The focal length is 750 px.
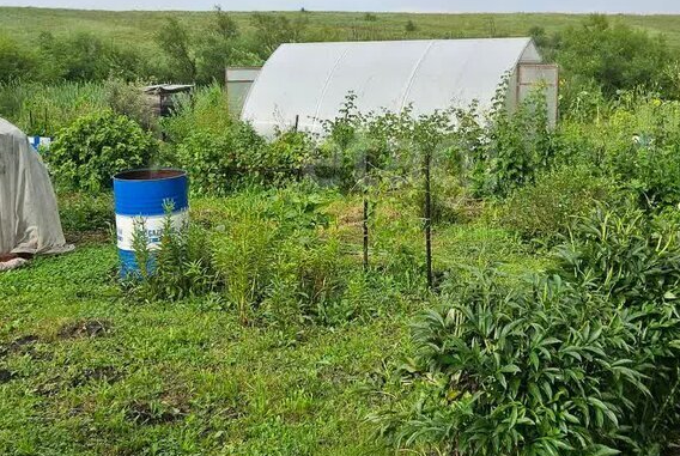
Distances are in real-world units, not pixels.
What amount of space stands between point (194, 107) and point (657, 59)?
14512mm

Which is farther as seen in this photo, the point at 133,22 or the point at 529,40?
the point at 133,22

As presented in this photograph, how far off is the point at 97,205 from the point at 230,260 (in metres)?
4.03

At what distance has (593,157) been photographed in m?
8.22

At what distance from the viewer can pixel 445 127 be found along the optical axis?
9798mm

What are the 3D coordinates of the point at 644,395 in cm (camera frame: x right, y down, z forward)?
(135, 74, 324)

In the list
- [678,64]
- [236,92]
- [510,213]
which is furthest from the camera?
[678,64]

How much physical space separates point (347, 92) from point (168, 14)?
37630mm

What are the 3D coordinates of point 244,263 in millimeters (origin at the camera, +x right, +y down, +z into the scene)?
(-705, 267, 5709)

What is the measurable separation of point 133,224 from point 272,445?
10.1ft

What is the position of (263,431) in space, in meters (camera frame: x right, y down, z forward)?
(-0.39, 1.06, 3.99)

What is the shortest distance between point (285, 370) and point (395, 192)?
343cm

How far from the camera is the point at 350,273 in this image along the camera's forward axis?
6.15m

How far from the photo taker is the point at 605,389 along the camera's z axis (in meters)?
3.05

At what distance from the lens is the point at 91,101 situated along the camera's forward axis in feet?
48.8

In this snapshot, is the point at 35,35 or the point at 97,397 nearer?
the point at 97,397

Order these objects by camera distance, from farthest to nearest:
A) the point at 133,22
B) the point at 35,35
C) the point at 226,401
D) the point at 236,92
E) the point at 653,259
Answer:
the point at 133,22 > the point at 35,35 > the point at 236,92 > the point at 226,401 > the point at 653,259

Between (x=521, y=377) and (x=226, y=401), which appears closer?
(x=521, y=377)

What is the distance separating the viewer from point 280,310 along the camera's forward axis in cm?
543

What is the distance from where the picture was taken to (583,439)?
2.77 m

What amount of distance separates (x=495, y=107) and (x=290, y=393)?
6.75 meters

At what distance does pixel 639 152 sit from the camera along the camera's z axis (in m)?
7.31

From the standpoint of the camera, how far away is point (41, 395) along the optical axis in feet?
15.0
